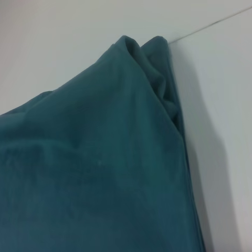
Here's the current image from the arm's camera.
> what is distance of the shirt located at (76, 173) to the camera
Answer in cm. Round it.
29 centimetres
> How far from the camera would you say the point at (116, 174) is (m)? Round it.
0.28 metres
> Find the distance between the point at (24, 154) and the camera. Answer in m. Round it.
0.34 metres
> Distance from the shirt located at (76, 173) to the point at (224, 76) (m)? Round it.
0.16 metres
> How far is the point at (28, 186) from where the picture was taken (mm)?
315 millimetres
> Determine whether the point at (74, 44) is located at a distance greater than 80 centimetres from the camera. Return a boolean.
False
